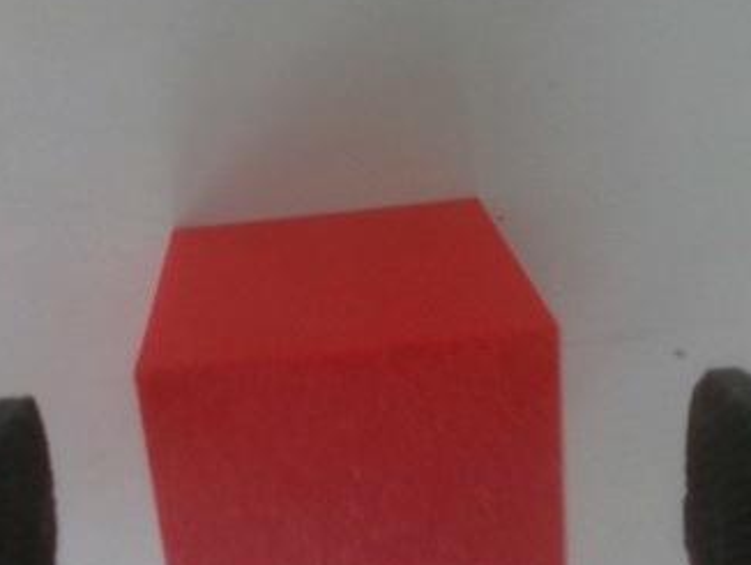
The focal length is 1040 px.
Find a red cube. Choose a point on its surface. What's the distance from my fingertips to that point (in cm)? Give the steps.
Where the fingertips would meet: pixel (379, 470), depth ≈ 11.9 cm
Red cube: pixel (349, 367), depth ≈ 12.0 cm
Forward = object depth − fingertip depth = 12.0 − 11.9 = 0.1 cm
Right of the fingertips ≈ -0.4 cm
Down from the fingertips ≈ -1.2 cm
Distance = √(forward² + right² + down²) = √(0.1² + (-0.4)² + (-1.2)²) = 1.3 cm
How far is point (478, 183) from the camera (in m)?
0.165
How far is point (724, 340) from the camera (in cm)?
17.6
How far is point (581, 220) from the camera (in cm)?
16.8
